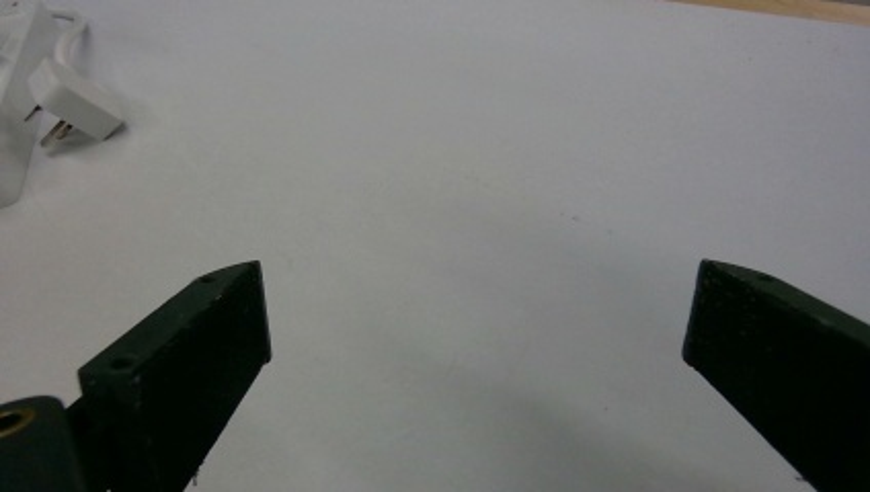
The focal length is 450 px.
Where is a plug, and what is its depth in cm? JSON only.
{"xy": [85, 107], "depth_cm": 22.4}
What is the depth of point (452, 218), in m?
0.186
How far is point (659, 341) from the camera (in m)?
0.144
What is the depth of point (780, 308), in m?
0.072
